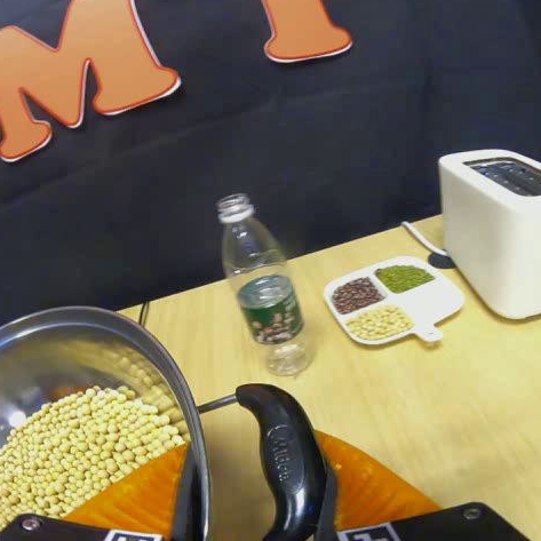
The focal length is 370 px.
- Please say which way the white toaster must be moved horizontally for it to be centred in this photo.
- left
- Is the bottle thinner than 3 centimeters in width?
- no
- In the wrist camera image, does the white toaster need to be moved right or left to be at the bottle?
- left
